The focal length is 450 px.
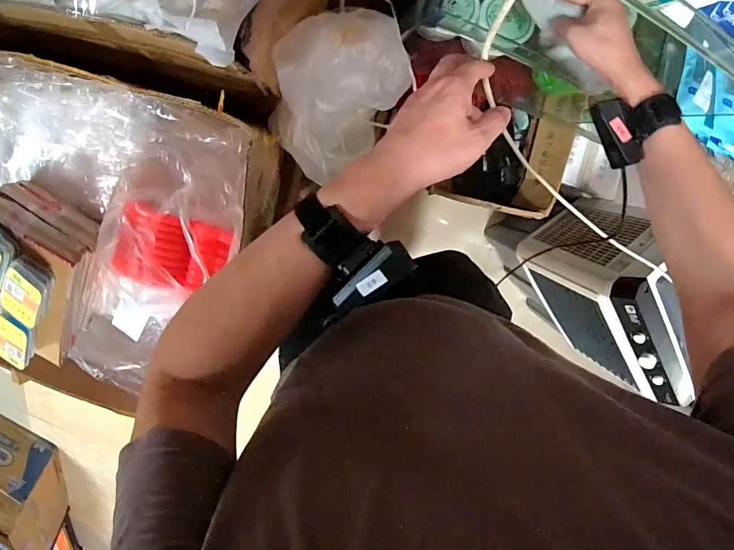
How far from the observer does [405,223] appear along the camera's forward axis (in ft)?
5.237

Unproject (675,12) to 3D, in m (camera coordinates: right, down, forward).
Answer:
(0.233, -0.209, 0.248)

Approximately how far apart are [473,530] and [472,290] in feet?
2.074

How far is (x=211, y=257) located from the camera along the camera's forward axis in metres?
0.538

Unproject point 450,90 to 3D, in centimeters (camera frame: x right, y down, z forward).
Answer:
(6.4, -15.1, 34.2)

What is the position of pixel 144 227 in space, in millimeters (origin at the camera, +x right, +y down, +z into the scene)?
(-284, -49, 516)

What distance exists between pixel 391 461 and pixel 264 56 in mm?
444

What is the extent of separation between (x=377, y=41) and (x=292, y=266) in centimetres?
36.0

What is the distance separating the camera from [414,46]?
827mm

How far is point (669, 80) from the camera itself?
0.495 m

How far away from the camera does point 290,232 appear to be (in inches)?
13.38

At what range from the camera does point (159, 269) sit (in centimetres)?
50.9

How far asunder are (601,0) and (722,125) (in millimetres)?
283

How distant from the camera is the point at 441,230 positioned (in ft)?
5.100

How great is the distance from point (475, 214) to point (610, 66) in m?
1.166

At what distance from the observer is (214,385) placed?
1.027 feet

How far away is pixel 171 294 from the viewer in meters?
0.524
